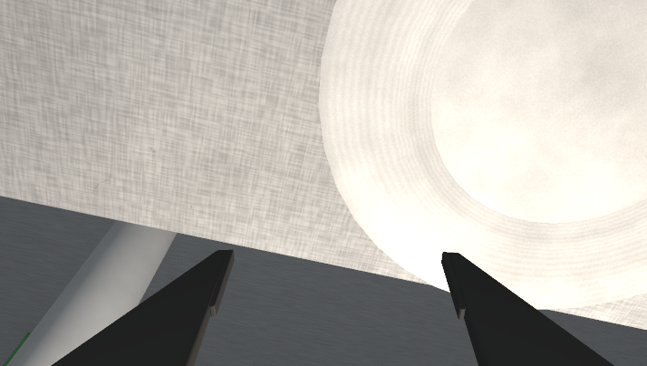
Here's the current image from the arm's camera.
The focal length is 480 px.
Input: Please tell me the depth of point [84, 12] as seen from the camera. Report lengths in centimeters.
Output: 23.2 cm
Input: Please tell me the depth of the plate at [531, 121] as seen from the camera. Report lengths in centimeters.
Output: 24.3 cm
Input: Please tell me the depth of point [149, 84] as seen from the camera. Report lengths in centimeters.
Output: 24.8 cm
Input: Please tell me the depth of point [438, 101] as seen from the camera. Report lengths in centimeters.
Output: 24.0 cm
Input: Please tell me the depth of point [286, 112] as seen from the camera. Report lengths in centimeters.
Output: 25.2 cm
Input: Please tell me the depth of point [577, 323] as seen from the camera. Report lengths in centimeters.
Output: 155.2 cm
